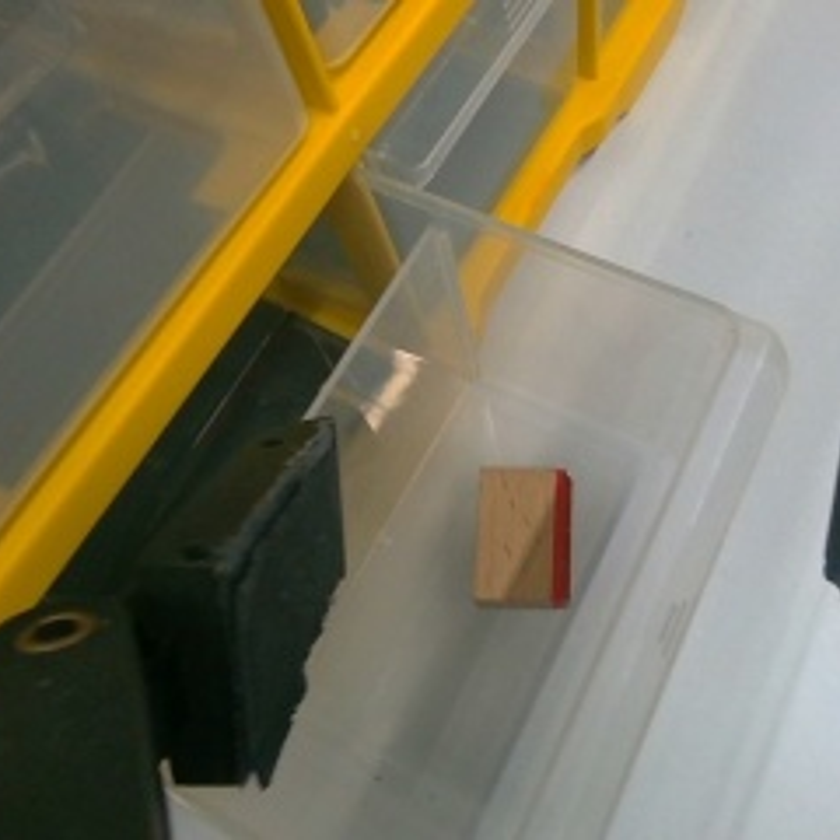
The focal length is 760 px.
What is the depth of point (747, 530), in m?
0.234
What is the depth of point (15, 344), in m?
0.113
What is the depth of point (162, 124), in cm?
12.3
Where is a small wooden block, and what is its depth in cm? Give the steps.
Location: (523, 551)
Opposite edges: (521, 470), (521, 603)
Size in pixels = 603 - 470 = 133 px
Actual size ≈ 3.5 cm
Distance = focal length * actual size / size in pixels = 760 * 3.5 / 133 = 20.0 cm
